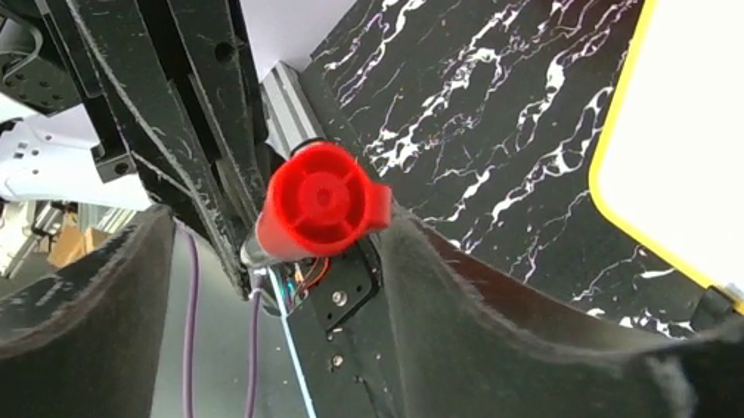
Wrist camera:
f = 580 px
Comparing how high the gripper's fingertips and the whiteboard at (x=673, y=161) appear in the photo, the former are lower.
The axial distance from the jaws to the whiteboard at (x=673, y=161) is 116 millimetres.
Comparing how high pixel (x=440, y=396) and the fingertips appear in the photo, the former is lower.
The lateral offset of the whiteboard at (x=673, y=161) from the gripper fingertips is 217 millimetres to the right.
